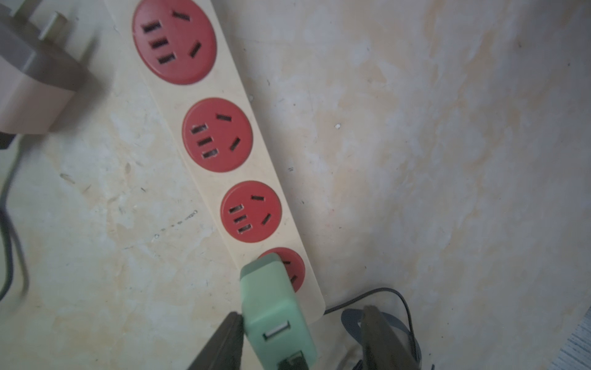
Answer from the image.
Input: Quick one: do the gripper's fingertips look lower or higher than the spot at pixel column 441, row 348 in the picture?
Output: The gripper's fingertips are higher in the picture.
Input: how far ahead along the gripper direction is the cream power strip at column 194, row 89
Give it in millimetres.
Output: 56 millimetres along the approach axis.
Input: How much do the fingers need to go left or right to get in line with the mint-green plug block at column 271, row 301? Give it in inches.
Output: I'd say 0.4 inches to the left.
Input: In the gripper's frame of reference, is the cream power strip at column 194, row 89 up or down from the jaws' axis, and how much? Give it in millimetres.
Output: It's 86 millimetres up in the gripper's frame.
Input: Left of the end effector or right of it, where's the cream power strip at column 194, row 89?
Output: Left, judging by the image.
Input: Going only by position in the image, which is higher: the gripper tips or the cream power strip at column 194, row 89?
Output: The cream power strip at column 194, row 89 is higher in the image.
